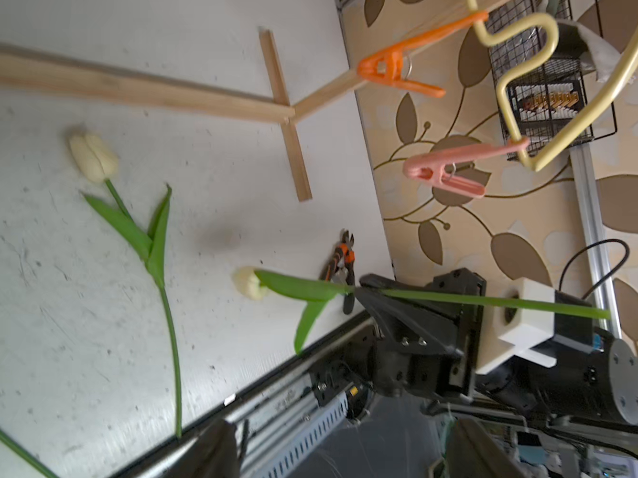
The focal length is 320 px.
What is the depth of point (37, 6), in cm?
32.4
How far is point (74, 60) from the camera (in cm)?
34.2
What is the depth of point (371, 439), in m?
0.63
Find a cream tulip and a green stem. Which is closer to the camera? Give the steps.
Cream tulip: pixel (96, 160), depth ≈ 33.2 cm
Green stem: pixel (163, 293), depth ≈ 37.5 cm
Depths: 33.2 < 37.5
Closer: cream tulip
